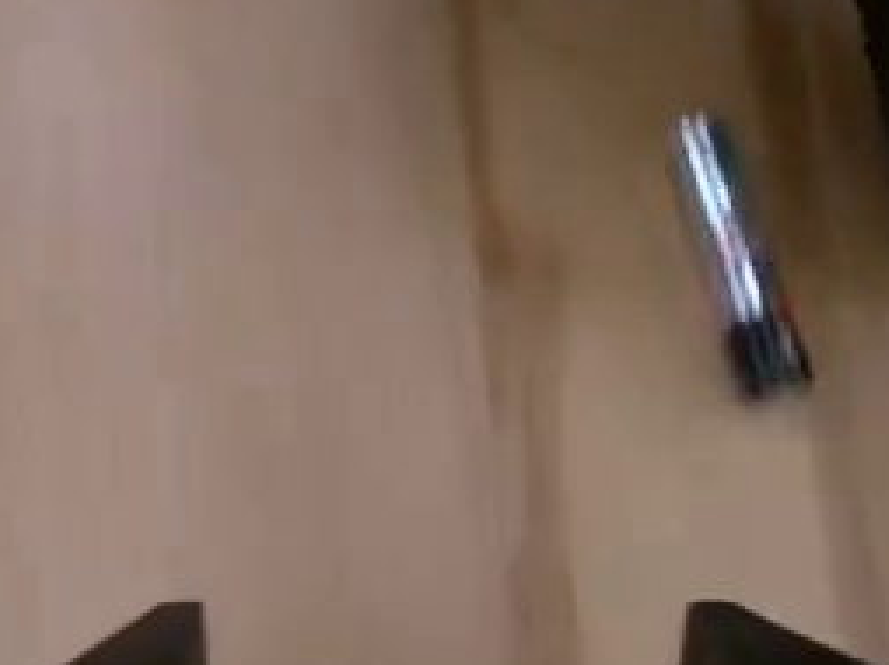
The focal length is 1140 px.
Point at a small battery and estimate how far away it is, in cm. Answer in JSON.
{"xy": [761, 337], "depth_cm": 17.8}
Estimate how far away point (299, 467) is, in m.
0.172
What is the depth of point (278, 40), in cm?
18.8
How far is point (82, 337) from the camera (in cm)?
17.5
